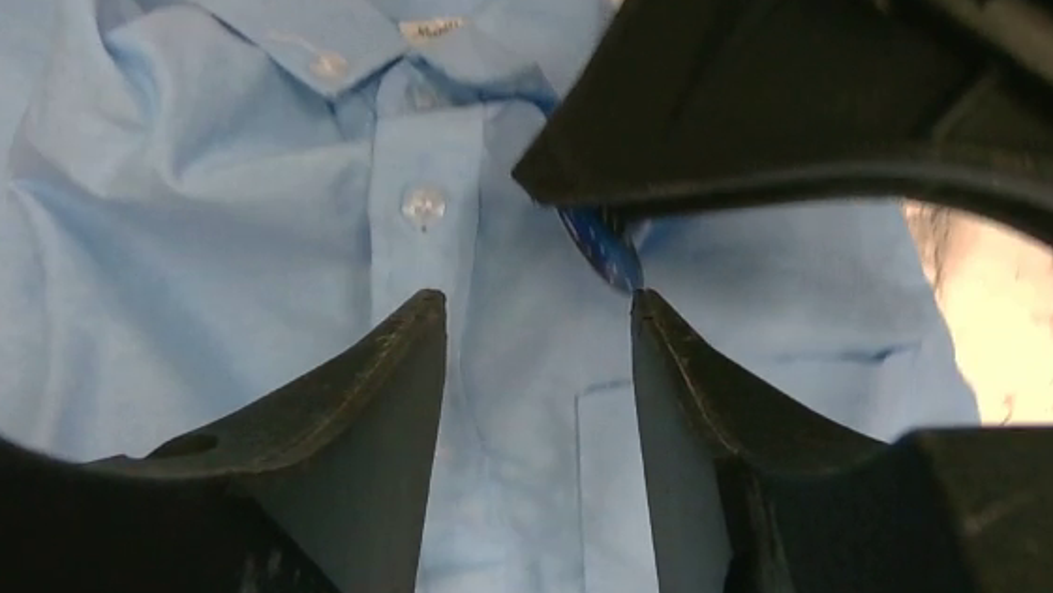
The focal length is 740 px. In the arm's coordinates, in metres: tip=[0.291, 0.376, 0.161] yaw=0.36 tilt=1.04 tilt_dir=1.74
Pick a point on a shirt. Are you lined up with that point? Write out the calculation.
Shirt: pixel (237, 137)
Where the gripper would land if lowered straight down: (474, 312)
Error right in the picture ≈ -0.067 m
Error up in the picture ≈ 0.050 m
Picture right, in the arm's axes = (cos(yaw), sin(yaw)) = (cos(0.36), sin(0.36)) = (0.936, 0.352)
Picture up, in the arm's axes = (-sin(yaw), cos(yaw)) = (-0.352, 0.936)
Move = error right × picture right + error up × picture up = -0.067 × (0.936, 0.352) + 0.050 × (-0.352, 0.936) = (-0.080, 0.023) m
Target = tip + move = (0.291, 0.376) + (-0.080, 0.023) = (0.211, 0.399) m
Distance to move = √((-0.080)² + 0.023²) = 0.083 m
Lined up (within 0.02 m)? 0.083 ≥ 0.02, so no
